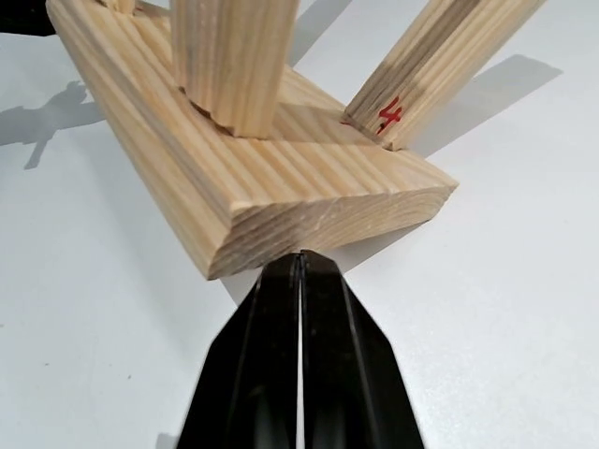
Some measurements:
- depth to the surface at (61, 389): 15.4 cm.
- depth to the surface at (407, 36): 14.1 cm.
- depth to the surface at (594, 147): 17.5 cm.
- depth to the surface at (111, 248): 19.7 cm.
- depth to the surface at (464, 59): 13.7 cm.
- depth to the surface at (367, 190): 10.3 cm.
